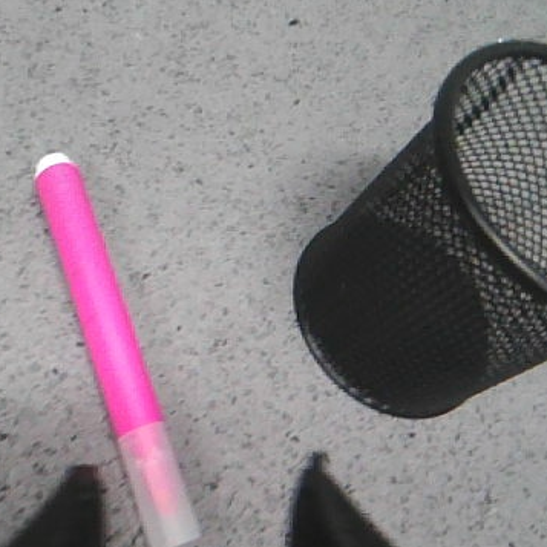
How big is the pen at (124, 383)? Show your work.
True size ≈ 13.0 cm
Opposite edges: (51, 155), (176, 546)
Apparent size = √((176 - 51)² + (546 - 155)²) = 410 px
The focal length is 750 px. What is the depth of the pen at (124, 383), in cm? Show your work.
Depth = focal length × true size / apparent size = 750 × 13.0 / 410 = 23.8 cm
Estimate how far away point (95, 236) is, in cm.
24.3
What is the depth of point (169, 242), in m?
0.268
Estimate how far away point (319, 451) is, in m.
0.255
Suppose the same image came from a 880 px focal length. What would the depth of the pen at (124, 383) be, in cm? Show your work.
Depth = focal length × true size / apparent size = 880 × 13.0 / 410 = 27.9 cm
